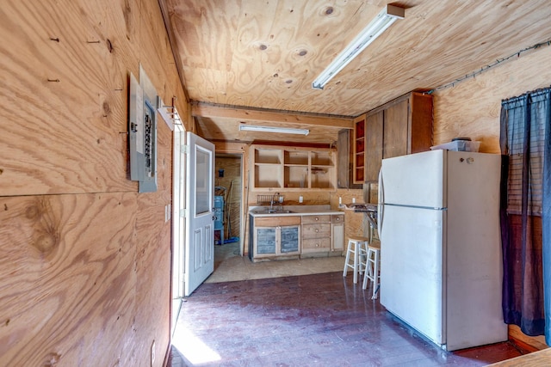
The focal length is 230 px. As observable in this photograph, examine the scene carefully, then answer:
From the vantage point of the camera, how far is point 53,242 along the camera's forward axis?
51 centimetres

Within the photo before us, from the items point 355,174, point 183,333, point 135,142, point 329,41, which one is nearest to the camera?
point 135,142

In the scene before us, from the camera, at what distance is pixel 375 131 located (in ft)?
11.1

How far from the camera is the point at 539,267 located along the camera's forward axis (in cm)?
188

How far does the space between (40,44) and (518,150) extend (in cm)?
299

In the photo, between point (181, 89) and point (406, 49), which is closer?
point (406, 49)

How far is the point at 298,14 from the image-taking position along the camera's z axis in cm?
155

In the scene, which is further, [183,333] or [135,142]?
[183,333]

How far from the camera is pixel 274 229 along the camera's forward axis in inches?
170

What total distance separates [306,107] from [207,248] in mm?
2560

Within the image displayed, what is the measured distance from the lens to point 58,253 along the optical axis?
0.53 meters

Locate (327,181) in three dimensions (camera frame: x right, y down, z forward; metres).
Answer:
(1.18, -0.04, 5.31)

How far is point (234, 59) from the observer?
2.12 metres

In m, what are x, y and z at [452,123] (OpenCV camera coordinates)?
(1.98, -0.67, 2.62)

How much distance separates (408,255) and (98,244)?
8.07 feet

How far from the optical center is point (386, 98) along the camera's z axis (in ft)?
9.94

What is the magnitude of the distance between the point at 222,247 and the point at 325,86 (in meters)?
4.17

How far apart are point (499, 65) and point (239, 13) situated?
2.37m

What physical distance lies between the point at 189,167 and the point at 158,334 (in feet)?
6.17

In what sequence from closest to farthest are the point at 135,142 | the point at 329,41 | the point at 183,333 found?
the point at 135,142 → the point at 329,41 → the point at 183,333

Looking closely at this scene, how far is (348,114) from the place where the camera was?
12.3ft

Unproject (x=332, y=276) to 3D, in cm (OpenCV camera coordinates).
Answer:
(88, 143, 360)
